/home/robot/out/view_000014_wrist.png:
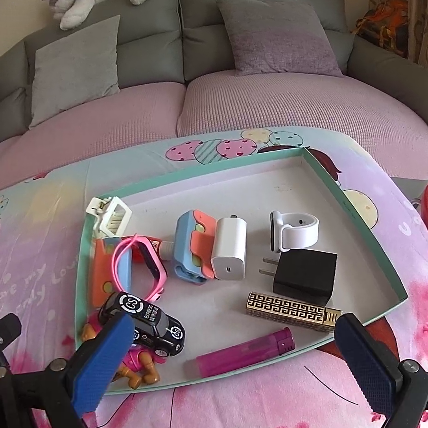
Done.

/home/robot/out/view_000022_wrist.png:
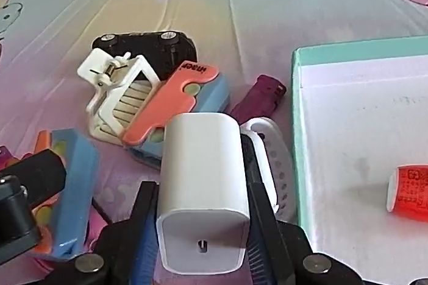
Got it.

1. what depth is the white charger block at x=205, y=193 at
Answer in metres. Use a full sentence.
Measured from the camera, the white charger block at x=205, y=193 is 0.107 m away.
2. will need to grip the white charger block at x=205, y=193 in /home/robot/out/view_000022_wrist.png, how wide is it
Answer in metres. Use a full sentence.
Side to side, the width of the white charger block at x=205, y=193 in /home/robot/out/view_000022_wrist.png is about 0.027 m.
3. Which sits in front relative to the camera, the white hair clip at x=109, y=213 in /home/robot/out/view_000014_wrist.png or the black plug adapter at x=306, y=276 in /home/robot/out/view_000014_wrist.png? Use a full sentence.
The white hair clip at x=109, y=213 in /home/robot/out/view_000014_wrist.png and the black plug adapter at x=306, y=276 in /home/robot/out/view_000014_wrist.png differ in depth, and the closer of them is the black plug adapter.
